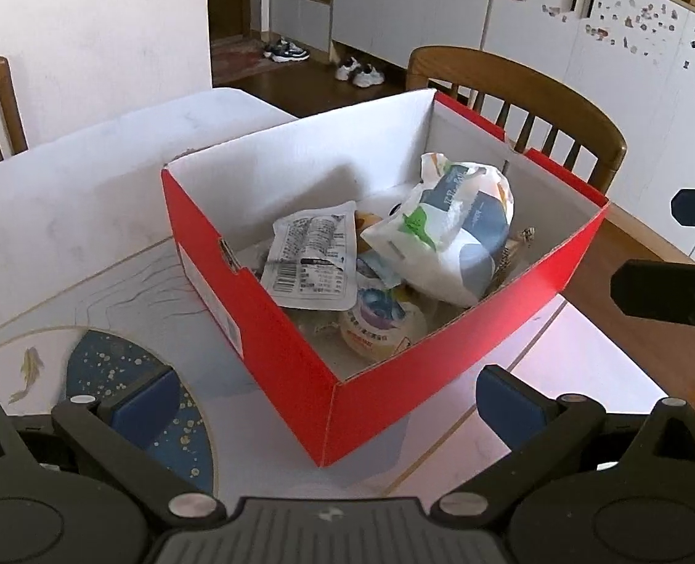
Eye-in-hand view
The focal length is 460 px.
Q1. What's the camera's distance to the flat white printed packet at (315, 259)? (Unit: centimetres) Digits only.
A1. 32.1

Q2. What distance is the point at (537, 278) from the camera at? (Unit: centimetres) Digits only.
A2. 29.4

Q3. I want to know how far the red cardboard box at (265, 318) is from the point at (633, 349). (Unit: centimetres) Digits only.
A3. 145.4

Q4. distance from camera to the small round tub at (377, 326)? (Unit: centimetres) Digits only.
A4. 30.2

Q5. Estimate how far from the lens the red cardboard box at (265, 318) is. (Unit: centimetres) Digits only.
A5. 23.7

